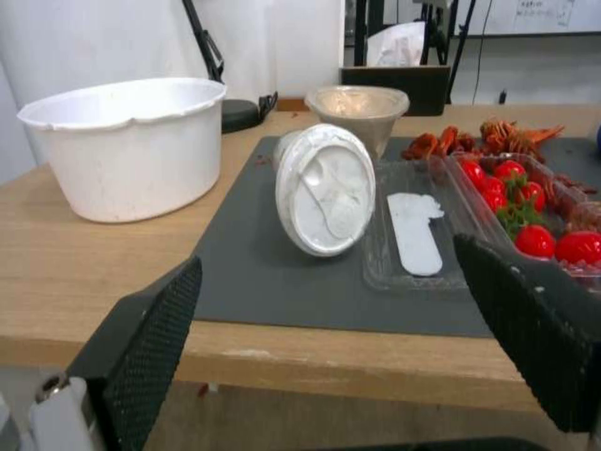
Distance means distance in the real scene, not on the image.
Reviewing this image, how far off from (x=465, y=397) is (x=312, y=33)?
656 mm

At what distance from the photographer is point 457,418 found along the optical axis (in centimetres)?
98.6

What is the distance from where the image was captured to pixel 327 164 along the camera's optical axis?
0.809 feet

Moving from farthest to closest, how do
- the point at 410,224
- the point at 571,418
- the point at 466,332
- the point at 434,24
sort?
the point at 434,24, the point at 410,224, the point at 466,332, the point at 571,418

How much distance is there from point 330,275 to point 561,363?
19.3 centimetres

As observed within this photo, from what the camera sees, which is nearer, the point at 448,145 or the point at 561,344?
the point at 561,344

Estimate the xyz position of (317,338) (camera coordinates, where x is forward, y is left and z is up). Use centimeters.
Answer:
(21.2, -1.3, -5.8)

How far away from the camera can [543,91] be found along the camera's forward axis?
8.307 ft

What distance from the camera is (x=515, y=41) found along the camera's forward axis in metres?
2.394

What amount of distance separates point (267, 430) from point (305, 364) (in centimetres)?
88.3

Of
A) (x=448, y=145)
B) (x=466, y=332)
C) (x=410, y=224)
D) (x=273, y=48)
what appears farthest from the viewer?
(x=273, y=48)

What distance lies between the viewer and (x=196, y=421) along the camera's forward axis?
39.24 inches

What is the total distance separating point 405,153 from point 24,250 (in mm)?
481

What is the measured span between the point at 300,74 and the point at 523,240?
1.908 ft

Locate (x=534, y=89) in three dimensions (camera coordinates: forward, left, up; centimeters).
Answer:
(252.7, -196.7, 86.8)

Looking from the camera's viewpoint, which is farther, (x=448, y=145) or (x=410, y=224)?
(x=448, y=145)

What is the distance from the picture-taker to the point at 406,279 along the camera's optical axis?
0.232m

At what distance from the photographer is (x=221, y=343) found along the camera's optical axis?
21.3 centimetres

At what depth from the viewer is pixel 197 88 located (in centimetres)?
46.2

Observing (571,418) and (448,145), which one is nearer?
(571,418)

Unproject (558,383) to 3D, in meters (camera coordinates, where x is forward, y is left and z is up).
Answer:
(0.071, -0.061, -0.027)

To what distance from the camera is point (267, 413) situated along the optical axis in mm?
1009

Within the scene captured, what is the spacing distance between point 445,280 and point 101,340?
0.228 m
